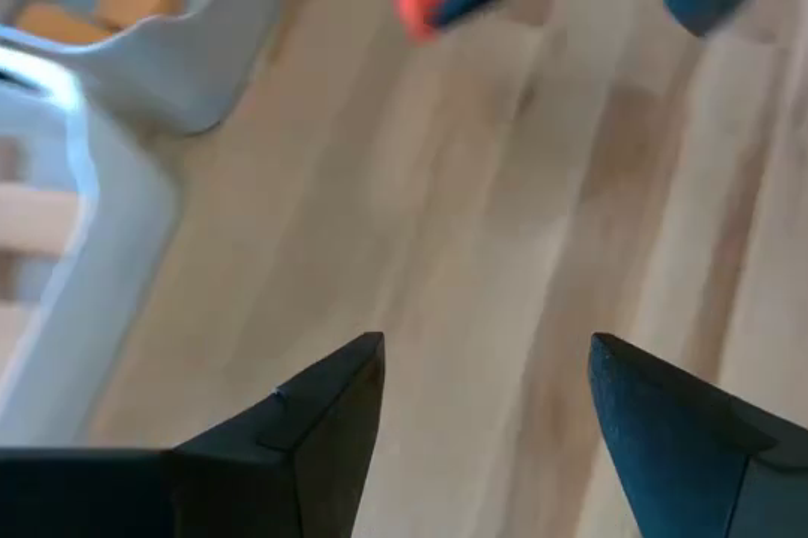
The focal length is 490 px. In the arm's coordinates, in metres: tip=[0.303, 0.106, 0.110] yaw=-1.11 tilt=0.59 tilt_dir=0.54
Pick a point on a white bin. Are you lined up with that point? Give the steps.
White bin: pixel (86, 159)
Going straight down, the gripper lands at: (486, 375)
Offset right in the picture ≈ -0.150 m
Offset up in the picture ≈ 0.076 m
Picture right, in the arm's axes = (cos(yaw), sin(yaw)) = (cos(-1.11), sin(-1.11)) = (0.445, -0.896)
Picture up, in the arm's axes = (-sin(yaw), cos(yaw)) = (0.896, 0.445)
Move = offset right × picture right + offset up × picture up = -0.150 × (0.445, -0.896) + 0.076 × (0.896, 0.445) = (0.001, 0.168) m
Target = tip + move = (0.303, 0.106) + (0.001, 0.168) = (0.304, 0.274) m
Length of the move = √(0.001² + 0.168²) = 0.168 m
Lined up (within 0.02 m)? 0.168 ≥ 0.02, so no
